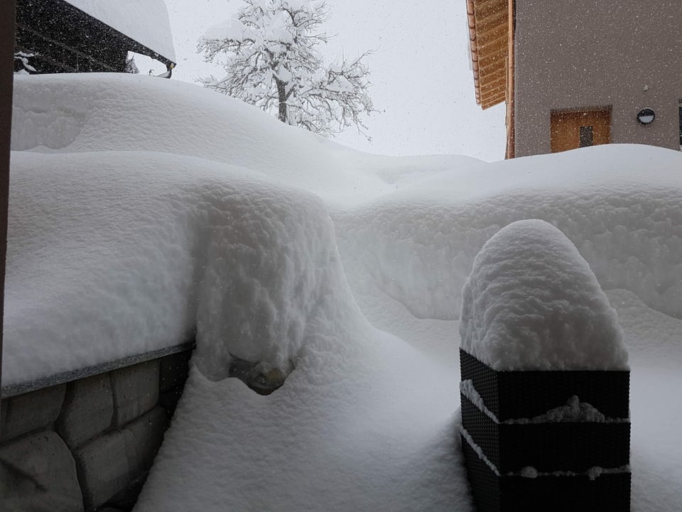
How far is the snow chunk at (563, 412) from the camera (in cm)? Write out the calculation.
Endpoints: (504, 421), (607, 419)
True span ≈ 32.4 cm
Span in pixels = sqrt((607 - 504)^2 + (421 - 419)^2) = 103 px
Focal length ≈ 480 px
Depth = focal length * true span / span in pixels = 480 * 32.4 / 103 = 151.0 cm
